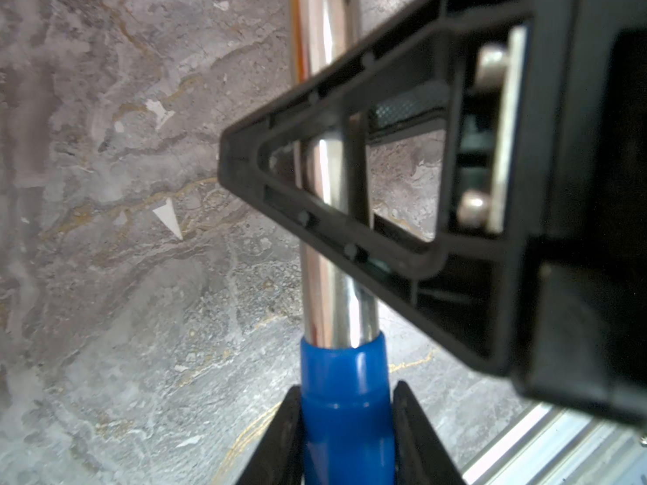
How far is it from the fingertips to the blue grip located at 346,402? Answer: 2.3 cm
